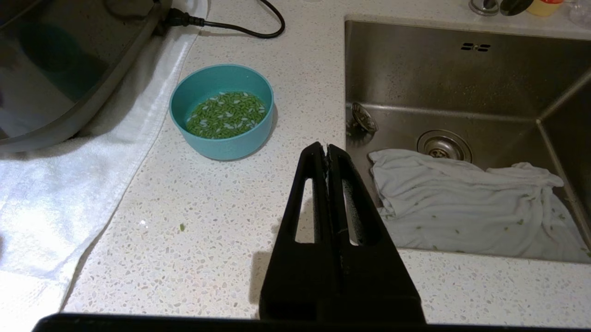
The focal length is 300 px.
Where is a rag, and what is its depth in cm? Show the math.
Position in the image: (470, 207)
Endpoints: (379, 196), (569, 212)
Span in pixels = √((569 − 379)² + (212 − 196)²) = 191 px
Physical span ≈ 36.6 cm
Depth = focal length × physical span ÷ span in pixels = 300 × 36.6 ÷ 191 = 57.5 cm
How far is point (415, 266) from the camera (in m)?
0.295
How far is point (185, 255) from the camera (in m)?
0.296
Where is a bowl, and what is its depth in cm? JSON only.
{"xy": [221, 112], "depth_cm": 36.3}
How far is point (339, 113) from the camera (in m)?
0.391
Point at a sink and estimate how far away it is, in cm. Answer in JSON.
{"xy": [466, 83], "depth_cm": 58.9}
